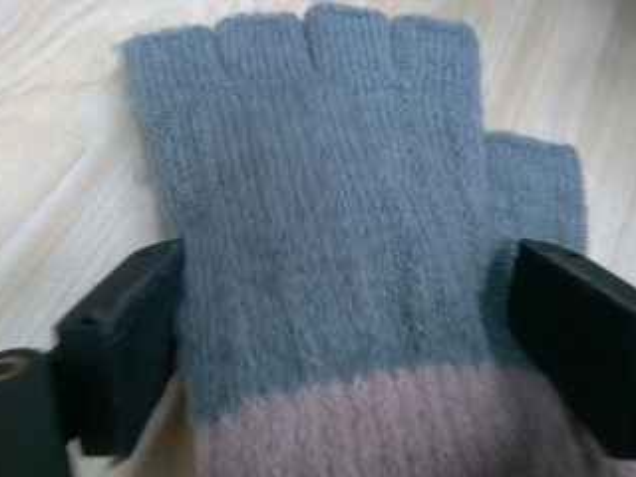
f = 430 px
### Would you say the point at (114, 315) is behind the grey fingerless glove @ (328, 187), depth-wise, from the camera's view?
no

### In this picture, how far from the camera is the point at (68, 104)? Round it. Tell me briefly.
Somewhere near 12cm.

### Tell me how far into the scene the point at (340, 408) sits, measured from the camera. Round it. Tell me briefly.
I'd say 7cm.

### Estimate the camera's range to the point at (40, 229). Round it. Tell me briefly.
11cm.

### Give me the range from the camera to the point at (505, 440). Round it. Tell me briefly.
It's roughly 8cm from the lens.

